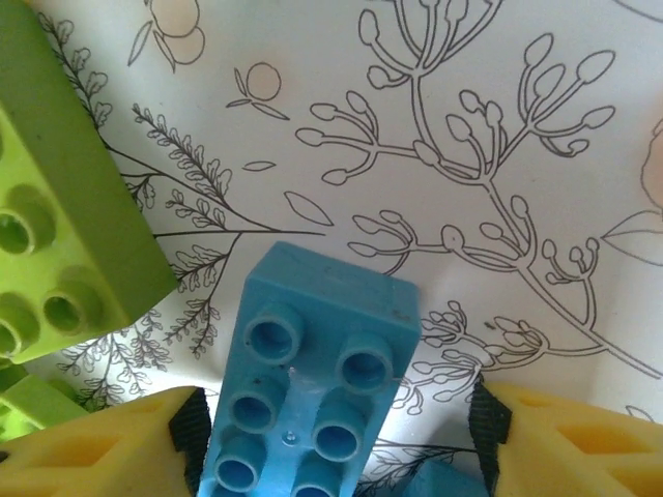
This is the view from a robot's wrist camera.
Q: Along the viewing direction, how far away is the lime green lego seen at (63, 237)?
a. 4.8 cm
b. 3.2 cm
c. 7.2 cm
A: c.
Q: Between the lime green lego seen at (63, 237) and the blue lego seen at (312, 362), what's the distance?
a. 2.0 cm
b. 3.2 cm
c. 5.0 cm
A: c.
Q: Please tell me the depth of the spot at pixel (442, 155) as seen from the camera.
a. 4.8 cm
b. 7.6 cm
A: b.
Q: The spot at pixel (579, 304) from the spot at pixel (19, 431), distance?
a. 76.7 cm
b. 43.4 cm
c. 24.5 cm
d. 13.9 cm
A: d.
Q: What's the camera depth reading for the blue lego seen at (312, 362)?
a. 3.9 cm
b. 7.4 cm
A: b.
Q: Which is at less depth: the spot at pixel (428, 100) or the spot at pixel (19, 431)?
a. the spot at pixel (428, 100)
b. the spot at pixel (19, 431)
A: a.
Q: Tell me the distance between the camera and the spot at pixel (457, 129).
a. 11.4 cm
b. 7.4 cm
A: b.
